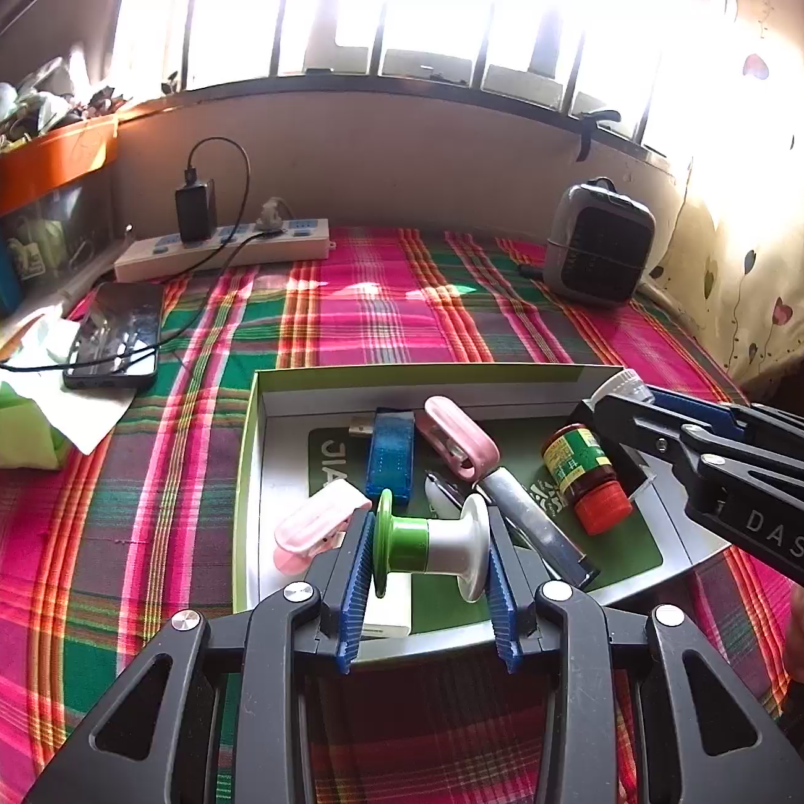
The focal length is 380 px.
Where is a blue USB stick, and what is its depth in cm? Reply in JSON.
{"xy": [389, 454], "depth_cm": 18.6}
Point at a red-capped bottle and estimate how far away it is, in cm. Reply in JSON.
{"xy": [585, 477], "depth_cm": 17.9}
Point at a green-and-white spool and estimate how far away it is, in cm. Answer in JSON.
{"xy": [431, 550], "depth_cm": 10.1}
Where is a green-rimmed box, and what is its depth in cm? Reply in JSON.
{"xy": [424, 373], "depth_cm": 21.3}
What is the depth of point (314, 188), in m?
0.44
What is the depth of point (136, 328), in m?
0.23
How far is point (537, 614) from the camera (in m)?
0.07
